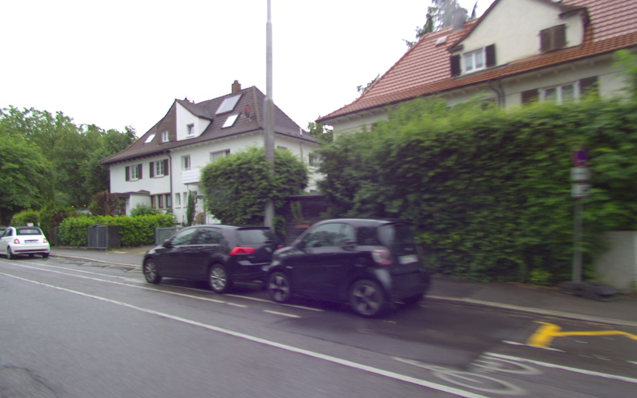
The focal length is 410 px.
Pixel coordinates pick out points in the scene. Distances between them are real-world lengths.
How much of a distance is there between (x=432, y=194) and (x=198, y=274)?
218 inches

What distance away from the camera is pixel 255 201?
12.7m

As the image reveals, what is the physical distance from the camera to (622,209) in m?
7.30

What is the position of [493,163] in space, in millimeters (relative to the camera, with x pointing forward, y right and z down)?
(8717, 3564, -694)

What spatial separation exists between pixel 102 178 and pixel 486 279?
136 ft

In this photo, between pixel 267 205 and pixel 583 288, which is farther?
pixel 267 205

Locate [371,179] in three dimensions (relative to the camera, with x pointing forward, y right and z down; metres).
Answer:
(10.86, 1.36, -0.47)

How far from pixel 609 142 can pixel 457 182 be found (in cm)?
265

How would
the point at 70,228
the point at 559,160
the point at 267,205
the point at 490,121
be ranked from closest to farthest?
the point at 559,160
the point at 490,121
the point at 267,205
the point at 70,228

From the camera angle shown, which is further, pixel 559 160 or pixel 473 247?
pixel 473 247

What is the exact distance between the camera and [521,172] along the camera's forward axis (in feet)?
27.4

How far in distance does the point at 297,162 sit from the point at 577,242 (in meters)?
8.25

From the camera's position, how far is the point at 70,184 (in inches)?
2130

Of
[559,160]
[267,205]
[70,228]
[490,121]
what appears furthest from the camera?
[70,228]

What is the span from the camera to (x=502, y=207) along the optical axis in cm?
858

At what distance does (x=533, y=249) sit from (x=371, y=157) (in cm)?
405

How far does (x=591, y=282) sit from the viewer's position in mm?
7579

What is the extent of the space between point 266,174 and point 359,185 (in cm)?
309

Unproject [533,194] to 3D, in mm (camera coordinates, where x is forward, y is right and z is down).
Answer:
(8374, 4205, -88)

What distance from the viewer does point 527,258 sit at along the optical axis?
844 centimetres

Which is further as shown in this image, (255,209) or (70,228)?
(70,228)

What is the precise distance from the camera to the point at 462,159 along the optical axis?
352 inches

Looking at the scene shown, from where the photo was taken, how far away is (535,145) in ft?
26.9
